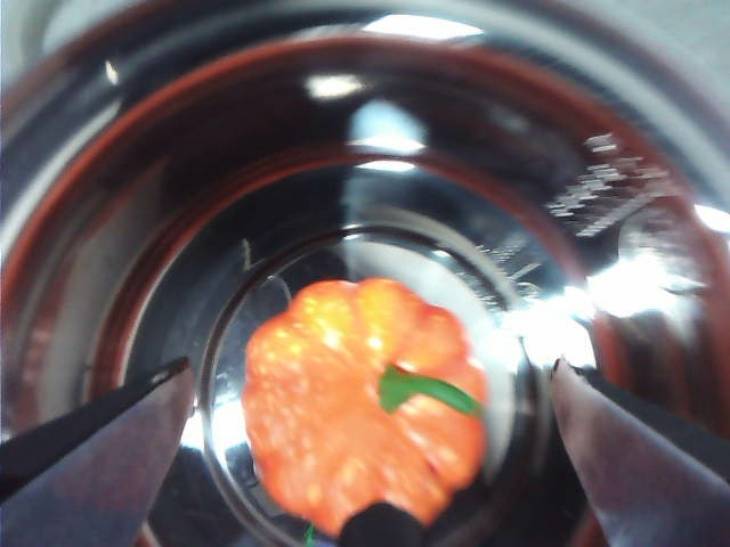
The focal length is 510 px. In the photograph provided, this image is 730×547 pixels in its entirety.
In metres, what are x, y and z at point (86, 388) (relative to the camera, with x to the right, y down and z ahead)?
(-0.092, 0.037, 0.164)

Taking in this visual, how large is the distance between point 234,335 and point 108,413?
0.115 metres

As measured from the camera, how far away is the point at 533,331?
7.38 inches

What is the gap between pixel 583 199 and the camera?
17.0cm

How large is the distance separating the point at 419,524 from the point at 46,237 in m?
0.126

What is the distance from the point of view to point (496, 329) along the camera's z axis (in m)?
0.195

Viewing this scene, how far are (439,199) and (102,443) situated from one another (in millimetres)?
145

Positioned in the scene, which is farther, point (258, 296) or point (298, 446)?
point (258, 296)

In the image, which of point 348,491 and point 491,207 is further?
point 491,207

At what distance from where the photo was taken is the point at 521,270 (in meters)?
0.191

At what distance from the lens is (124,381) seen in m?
0.174

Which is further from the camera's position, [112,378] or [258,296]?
[258,296]

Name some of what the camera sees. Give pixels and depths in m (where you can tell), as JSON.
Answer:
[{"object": "steamer", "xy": [137, 228]}, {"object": "orange pumpkin", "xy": [343, 433], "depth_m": 0.105}]

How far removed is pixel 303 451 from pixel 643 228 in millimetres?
126

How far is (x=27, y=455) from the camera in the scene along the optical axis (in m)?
0.067

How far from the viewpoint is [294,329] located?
0.499 ft

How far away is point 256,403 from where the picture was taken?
0.485ft

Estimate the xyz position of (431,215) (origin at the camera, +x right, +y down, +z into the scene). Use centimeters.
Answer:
(2.2, -2.2, 19.8)
